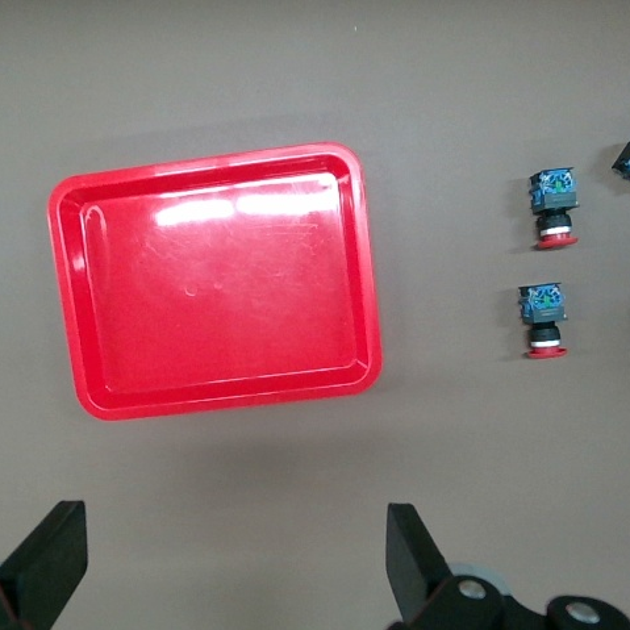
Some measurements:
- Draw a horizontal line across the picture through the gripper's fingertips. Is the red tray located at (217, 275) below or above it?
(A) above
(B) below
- (A) above
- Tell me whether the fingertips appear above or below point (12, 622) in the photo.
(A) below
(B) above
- (B) above
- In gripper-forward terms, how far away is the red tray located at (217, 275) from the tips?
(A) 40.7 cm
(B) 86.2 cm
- (A) 40.7 cm
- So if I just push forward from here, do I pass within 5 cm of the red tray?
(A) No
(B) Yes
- (A) No
